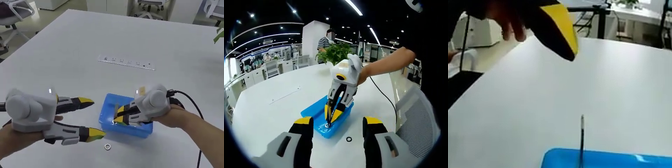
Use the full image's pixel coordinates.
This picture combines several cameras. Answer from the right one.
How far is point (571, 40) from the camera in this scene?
0.119 meters

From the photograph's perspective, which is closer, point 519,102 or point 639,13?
point 519,102

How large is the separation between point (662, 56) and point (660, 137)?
403mm

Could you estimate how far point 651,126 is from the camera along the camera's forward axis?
24.0 centimetres

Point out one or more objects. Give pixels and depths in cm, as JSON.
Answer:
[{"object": "tweezers", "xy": [582, 162], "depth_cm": 14.1}]

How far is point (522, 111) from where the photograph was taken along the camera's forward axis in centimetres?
27.6

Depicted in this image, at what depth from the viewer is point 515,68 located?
421 millimetres

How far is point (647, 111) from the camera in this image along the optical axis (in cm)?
27.2

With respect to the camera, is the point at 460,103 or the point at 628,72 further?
the point at 628,72

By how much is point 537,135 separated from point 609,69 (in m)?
0.253

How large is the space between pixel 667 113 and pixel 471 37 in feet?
12.051

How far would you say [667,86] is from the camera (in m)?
0.352

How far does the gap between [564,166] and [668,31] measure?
7.580ft

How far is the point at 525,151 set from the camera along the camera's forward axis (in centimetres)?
20.7

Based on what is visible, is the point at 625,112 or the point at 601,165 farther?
the point at 625,112

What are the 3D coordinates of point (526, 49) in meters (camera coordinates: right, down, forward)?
(-0.101, -0.103, 0.536)

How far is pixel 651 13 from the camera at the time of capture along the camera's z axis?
234.2 centimetres

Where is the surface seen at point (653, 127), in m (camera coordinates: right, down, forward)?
(0.136, 0.060, 0.239)
